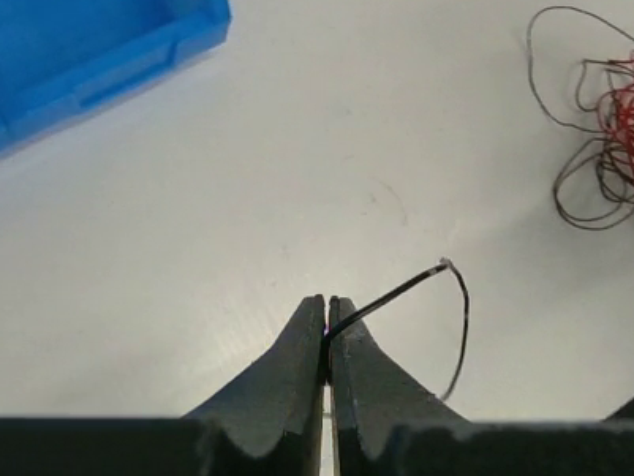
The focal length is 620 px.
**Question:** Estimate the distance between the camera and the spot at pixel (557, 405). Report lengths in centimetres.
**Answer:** 46.5

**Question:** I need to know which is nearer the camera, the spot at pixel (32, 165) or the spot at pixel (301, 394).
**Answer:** spot at pixel (301, 394)

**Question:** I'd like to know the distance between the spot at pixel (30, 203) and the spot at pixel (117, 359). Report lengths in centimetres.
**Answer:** 11.4

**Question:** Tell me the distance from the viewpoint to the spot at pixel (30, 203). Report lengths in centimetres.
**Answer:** 39.6

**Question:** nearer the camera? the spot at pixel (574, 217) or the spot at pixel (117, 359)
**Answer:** spot at pixel (117, 359)

